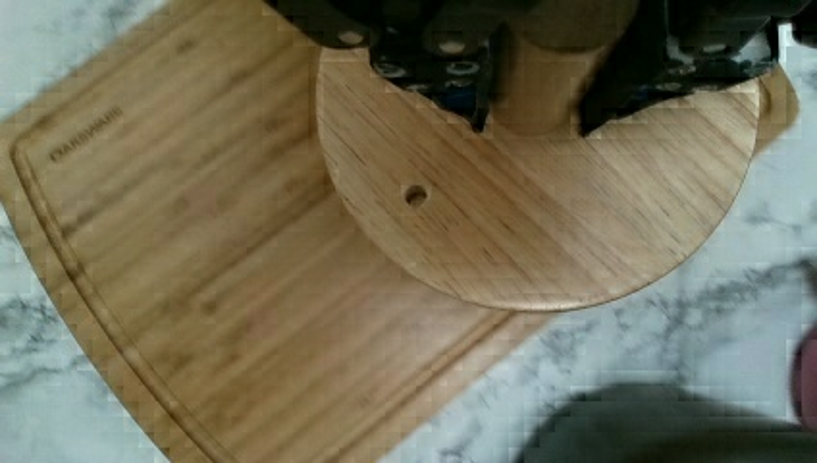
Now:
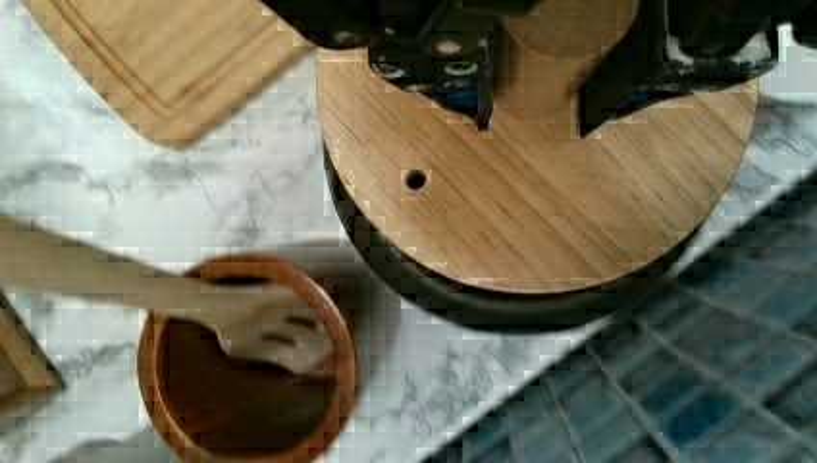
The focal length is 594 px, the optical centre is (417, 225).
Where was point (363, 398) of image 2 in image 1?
out of view
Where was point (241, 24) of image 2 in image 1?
[357, 398]
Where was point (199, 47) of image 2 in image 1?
[308, 425]
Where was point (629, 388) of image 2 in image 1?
out of view
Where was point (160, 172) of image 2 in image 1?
out of view
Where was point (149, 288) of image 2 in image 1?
out of view
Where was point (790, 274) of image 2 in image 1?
out of view
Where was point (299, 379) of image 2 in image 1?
out of view
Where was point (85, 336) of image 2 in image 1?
out of view
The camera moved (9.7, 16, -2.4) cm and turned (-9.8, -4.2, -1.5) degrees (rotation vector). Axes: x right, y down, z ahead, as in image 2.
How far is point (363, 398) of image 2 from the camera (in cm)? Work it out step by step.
In image 1: out of view, so can't triangulate
Depth ≈ 38.2 cm
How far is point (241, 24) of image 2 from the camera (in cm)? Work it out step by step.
In image 1: (357, 398)
Lens distortion: small
Corrected for the turn = (357, 398) rotated by (9.8, 4.2, 1.5) degrees = (399, 290)
Parallax in y = 290 - 24 = 266 px
Pixels from centre = 290 - 225 = 65 px
Depth = (focal length · move down - pixels from centre · move ahead) / parallax = (594 · 16 - 65 · (-2.4)) / 266 = (9504 - (-156)) / 266 = 9660 / 266 = 36.3 cm
